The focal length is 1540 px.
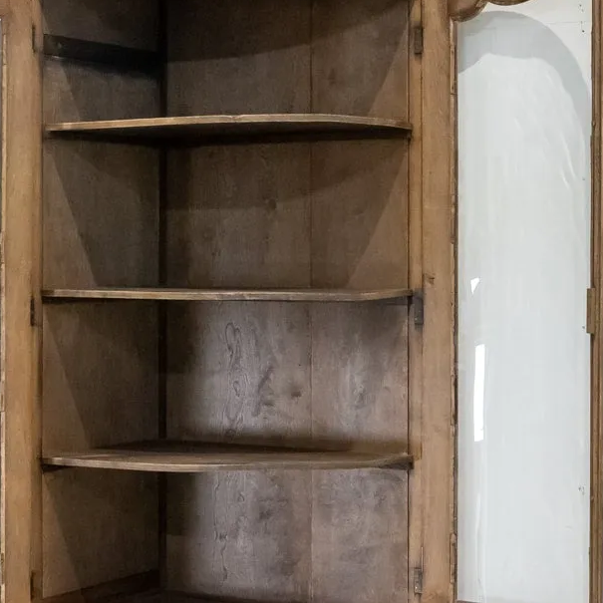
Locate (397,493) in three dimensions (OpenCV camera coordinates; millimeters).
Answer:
(231, 466, 3735)

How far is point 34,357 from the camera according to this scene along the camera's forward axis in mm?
3582

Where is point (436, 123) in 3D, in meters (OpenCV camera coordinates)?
(0.31, -0.41, 3.59)

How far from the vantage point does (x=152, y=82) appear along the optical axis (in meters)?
4.07

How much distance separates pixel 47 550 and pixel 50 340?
506mm

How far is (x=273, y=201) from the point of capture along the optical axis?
3.93 metres

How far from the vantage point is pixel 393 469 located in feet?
12.2

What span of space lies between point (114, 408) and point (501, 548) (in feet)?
3.44

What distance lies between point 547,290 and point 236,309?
890 millimetres

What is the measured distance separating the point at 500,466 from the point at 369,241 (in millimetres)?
646

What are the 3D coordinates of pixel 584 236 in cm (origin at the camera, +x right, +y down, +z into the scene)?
(61, -14, 335)

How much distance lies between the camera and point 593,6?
10.5ft

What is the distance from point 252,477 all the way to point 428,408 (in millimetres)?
587

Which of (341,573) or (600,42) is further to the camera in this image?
(341,573)

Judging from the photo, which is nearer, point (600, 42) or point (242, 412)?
point (600, 42)

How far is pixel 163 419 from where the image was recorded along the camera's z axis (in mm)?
4096

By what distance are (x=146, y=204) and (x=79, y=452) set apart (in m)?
0.72

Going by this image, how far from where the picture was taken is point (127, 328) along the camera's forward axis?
13.0ft

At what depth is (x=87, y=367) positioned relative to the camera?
150 inches

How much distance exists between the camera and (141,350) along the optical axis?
13.2ft

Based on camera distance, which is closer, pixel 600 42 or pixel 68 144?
pixel 600 42
